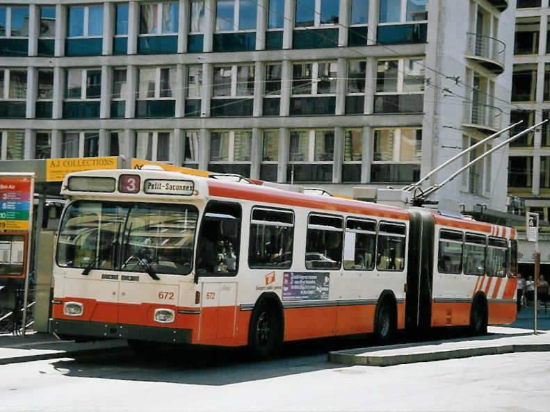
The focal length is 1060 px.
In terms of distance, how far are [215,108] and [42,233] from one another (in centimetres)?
2426

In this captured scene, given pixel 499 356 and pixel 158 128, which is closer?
pixel 499 356

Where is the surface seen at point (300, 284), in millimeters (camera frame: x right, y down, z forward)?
(386, 1212, 16310)

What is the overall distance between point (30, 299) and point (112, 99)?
22.9 m

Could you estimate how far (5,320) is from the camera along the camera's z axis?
18466 millimetres

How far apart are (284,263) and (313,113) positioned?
77.4 ft

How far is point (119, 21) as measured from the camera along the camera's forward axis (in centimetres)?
4191

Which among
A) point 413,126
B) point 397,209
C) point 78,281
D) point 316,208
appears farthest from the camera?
point 413,126

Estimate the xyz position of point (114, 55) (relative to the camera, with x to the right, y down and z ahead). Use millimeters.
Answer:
(-6308, -5926, 41569)

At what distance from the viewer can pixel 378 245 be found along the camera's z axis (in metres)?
19.2

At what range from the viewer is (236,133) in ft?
132

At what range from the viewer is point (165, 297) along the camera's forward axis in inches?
532

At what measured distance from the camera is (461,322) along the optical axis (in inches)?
909

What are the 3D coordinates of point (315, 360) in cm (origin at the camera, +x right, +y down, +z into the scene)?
(62, 237, 1615)

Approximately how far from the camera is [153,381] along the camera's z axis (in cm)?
1251

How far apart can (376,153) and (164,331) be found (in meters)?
25.7

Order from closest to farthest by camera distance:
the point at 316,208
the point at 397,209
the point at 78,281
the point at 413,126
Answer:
the point at 78,281
the point at 316,208
the point at 397,209
the point at 413,126

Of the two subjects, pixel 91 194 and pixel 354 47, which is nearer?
pixel 91 194

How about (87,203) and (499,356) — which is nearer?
(87,203)

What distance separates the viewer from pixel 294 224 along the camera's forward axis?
16.1 metres

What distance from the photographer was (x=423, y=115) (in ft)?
123

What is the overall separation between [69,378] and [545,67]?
160 ft

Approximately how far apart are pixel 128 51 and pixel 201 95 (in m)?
3.51
